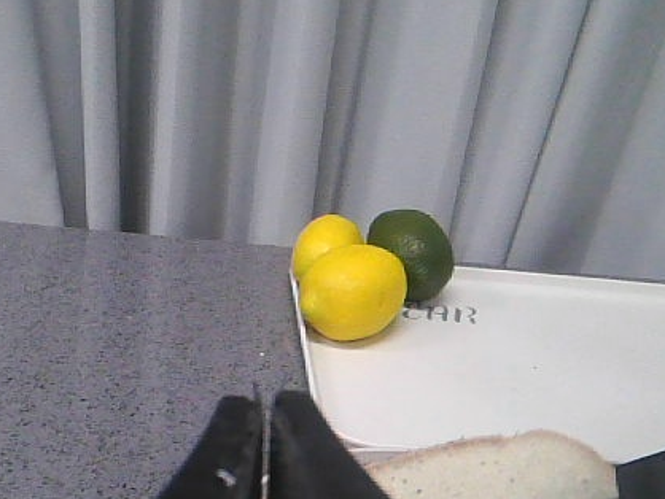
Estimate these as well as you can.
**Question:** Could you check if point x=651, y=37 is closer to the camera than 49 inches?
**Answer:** yes

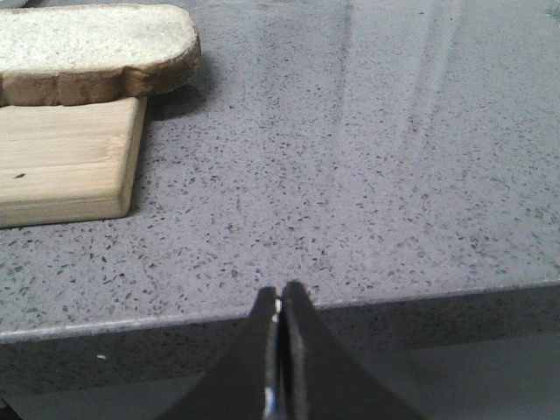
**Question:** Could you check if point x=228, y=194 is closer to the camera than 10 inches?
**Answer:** yes

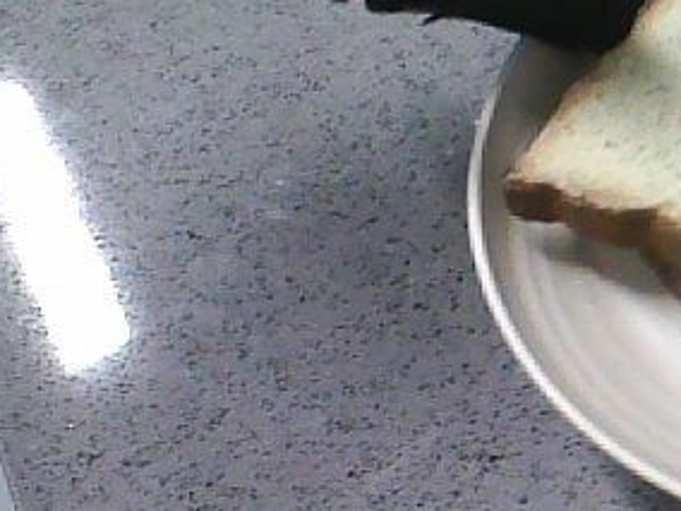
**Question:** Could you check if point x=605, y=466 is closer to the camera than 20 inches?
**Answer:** yes

